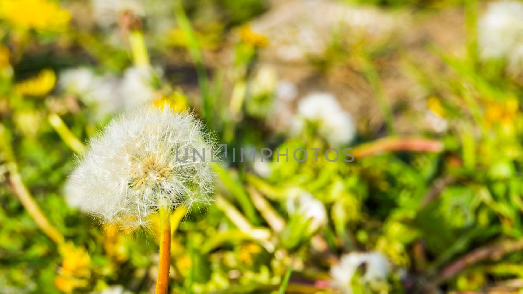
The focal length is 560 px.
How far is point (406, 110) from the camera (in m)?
0.322
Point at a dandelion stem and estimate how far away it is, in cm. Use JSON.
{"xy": [23, 189], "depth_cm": 23.7}
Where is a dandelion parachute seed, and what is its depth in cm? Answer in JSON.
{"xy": [142, 167], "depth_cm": 14.9}
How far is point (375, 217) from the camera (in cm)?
24.9
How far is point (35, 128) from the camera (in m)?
0.268
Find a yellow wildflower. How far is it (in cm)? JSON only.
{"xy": [73, 268], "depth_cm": 20.8}
